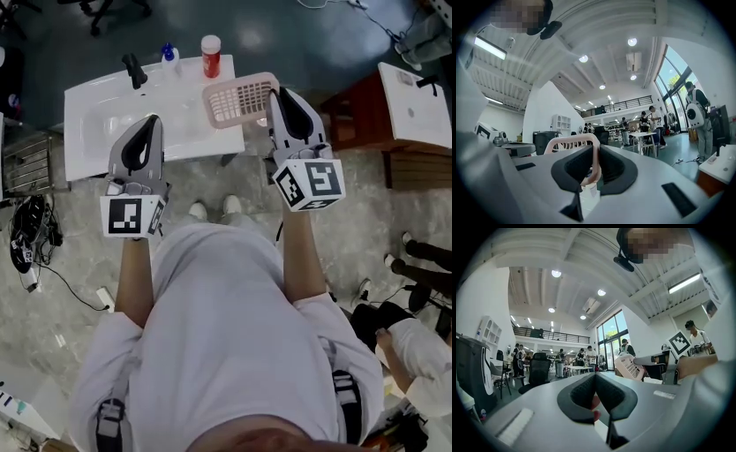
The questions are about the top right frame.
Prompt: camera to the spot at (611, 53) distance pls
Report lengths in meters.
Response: around 3.587 meters

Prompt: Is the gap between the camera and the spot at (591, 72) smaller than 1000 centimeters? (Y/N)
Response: Y

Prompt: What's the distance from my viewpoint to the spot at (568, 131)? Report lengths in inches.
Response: around 127.1 inches

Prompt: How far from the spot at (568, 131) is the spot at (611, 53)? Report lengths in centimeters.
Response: around 571.1 centimeters

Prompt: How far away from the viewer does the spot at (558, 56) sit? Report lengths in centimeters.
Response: around 103.5 centimeters

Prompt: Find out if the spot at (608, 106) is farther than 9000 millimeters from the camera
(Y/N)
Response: N

